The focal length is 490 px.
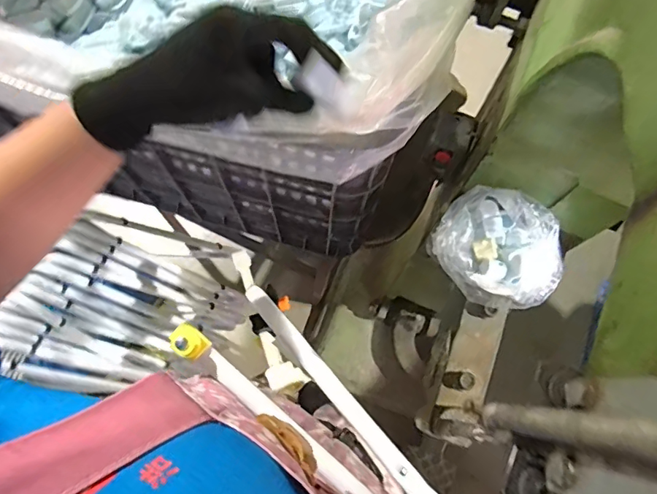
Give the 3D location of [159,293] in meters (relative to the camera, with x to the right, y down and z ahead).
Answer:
(-0.306, 0.084, 0.882)

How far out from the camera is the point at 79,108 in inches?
11.45

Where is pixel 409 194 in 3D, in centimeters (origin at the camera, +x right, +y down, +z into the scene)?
(13.1, -8.5, 79.3)

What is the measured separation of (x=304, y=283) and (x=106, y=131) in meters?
1.245

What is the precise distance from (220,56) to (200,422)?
20.4 cm

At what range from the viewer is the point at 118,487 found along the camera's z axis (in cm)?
19.1

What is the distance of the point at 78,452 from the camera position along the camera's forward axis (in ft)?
0.638

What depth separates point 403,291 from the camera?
47.58 inches

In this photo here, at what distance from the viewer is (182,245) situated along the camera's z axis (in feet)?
4.032

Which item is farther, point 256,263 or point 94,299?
point 256,263

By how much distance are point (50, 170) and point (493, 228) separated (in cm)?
42.4

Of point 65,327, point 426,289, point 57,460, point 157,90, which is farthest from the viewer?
point 426,289

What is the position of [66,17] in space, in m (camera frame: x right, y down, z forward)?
(-0.354, -0.309, 0.658)

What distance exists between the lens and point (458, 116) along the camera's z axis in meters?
0.589

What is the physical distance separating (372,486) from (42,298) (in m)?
0.614

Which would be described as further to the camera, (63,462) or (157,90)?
(157,90)

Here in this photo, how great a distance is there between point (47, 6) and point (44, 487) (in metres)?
0.697

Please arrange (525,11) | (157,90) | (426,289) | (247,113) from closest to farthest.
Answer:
(157,90) < (247,113) < (525,11) < (426,289)

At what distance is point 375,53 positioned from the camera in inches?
15.04

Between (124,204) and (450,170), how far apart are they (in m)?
0.671

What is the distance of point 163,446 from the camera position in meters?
0.211

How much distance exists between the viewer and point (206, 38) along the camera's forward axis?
284 mm

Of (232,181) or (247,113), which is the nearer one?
(247,113)
